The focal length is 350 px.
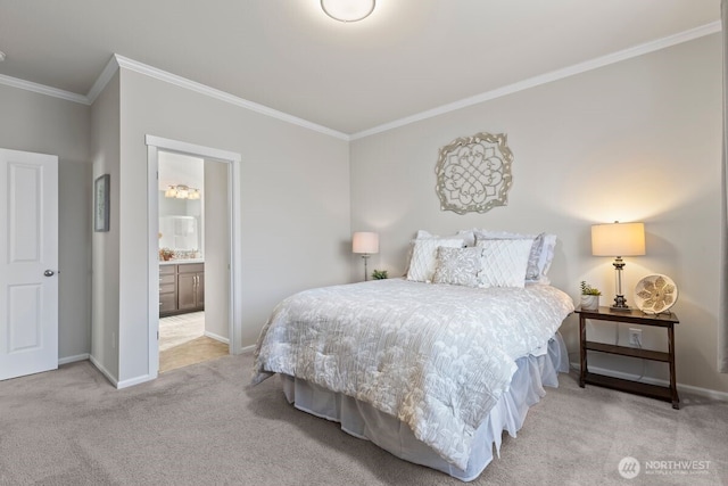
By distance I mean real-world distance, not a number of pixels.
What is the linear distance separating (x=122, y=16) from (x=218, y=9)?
657 mm

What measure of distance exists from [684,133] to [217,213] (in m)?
4.51

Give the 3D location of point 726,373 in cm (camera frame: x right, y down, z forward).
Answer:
(236, 85, 228)

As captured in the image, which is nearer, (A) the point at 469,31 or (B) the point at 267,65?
(A) the point at 469,31

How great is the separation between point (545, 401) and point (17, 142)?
4826 mm

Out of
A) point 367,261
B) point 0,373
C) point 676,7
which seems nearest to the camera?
point 676,7

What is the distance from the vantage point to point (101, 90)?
10.5 feet

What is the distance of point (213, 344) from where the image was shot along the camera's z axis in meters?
4.10

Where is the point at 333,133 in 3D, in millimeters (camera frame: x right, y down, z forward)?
(-407, -1475, 4723)

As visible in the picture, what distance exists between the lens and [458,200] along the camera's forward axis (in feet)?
12.5

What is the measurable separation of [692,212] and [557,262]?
0.97m

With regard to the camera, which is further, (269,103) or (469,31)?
(269,103)

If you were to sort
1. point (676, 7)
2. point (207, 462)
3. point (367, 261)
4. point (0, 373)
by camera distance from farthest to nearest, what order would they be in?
point (367, 261), point (0, 373), point (676, 7), point (207, 462)

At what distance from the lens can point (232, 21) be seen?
2369 millimetres

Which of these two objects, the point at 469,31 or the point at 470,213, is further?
the point at 470,213

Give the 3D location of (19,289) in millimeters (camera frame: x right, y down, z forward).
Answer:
(-2993, 406, 3041)

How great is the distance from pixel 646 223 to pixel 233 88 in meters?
3.78

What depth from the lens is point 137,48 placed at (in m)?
2.66

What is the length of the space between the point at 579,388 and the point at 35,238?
15.5 feet

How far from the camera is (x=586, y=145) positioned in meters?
3.02

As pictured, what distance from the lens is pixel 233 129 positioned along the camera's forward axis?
11.8ft

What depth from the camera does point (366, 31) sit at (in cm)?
250

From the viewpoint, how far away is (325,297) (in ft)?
7.51
